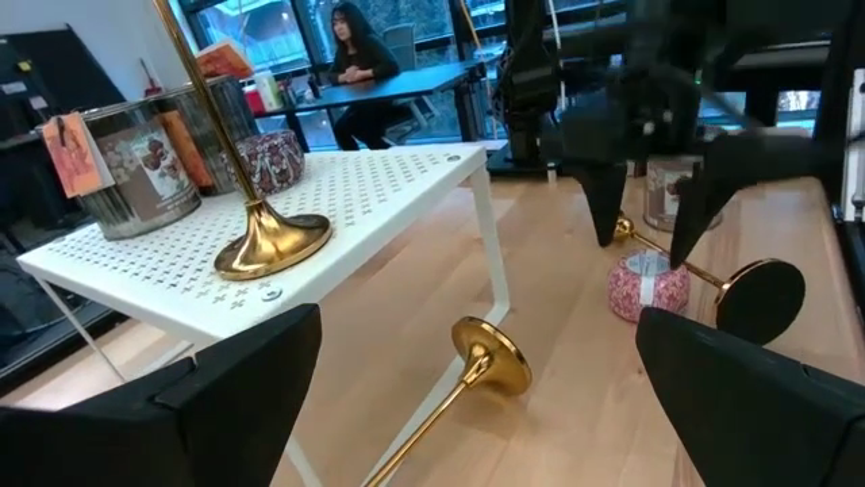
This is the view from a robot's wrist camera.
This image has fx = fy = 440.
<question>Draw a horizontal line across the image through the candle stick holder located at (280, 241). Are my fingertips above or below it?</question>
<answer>Below</answer>
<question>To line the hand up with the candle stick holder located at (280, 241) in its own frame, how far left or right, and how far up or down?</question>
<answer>Left by 9.5 centimetres, then down by 2.2 centimetres</answer>
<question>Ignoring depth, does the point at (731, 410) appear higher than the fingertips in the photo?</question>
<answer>No</answer>
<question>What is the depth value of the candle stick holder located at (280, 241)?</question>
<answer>23.7 centimetres</answer>
